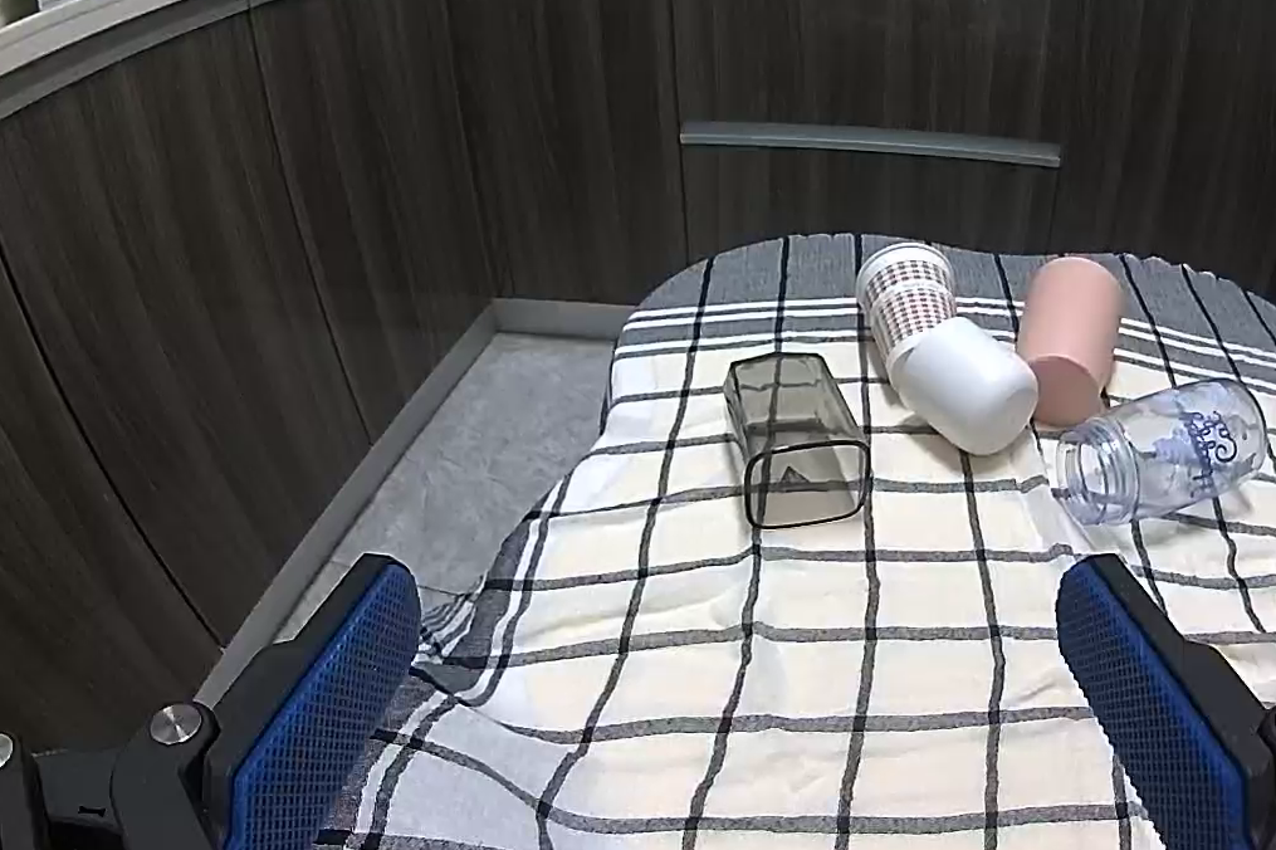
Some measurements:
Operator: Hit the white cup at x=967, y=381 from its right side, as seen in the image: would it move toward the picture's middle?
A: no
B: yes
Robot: B
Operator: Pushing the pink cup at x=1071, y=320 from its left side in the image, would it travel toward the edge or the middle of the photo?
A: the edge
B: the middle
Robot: A
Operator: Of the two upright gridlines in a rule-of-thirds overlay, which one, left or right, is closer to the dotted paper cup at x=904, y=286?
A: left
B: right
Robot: B
